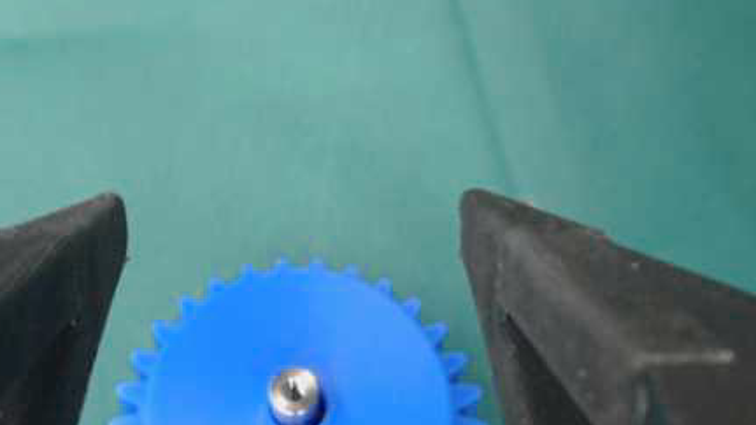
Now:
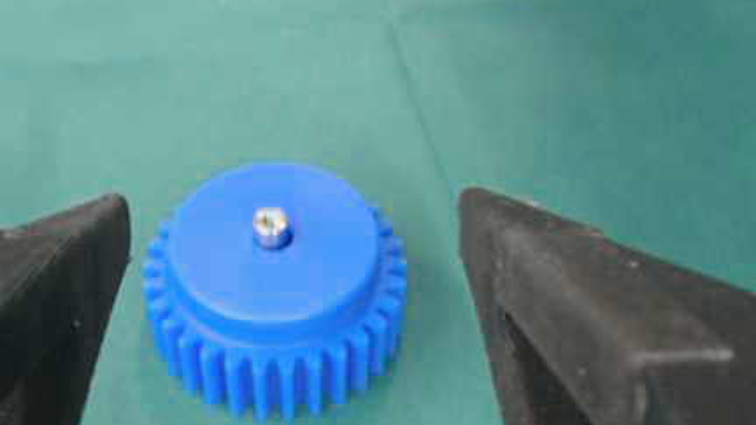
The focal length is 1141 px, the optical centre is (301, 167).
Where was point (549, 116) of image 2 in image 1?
[671, 141]
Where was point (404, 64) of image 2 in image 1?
[469, 50]
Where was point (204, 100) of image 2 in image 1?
[195, 103]
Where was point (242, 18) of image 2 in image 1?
out of view
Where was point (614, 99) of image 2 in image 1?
out of view
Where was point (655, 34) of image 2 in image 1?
out of view
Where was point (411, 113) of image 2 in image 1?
[480, 131]
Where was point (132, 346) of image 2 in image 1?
out of view
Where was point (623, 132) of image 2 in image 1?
out of view
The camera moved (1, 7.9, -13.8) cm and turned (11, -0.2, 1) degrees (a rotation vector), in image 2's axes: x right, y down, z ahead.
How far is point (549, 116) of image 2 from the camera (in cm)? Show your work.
In image 1: (671, 141)
Lens distortion: small
Without the rotation = (671, 141) rotated by (-11, 0.2, -1) degrees = (682, 355)
Shift in y = 355 - 116 = 239 px
Pixels from centre = 355 - 167 = 188 px
Depth = (focal length * move down - pixels from centre * move ahead) / shift = (1141 * 7.9 - 188 * (-13.8)) / 239 = (9013.9 - (-2594.4)) / 239 = 11608.3 / 239 = 48.6 cm
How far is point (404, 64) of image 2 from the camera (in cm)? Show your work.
In image 1: (469, 50)
Lens distortion: small
Without the rotation = (469, 50) rotated by (-11, 0.2, -1) degrees = (473, 267)
Shift in y = 267 - 64 = 203 px
Pixels from centre = 267 - 167 = 100 px
Depth = (focal length * move down - pixels from centre * move ahead) / shift = (1141 * 7.9 - 100 * (-13.8)) / 203 = (9013.9 - (-1380)) / 203 = 10393.9 / 203 = 51.2 cm
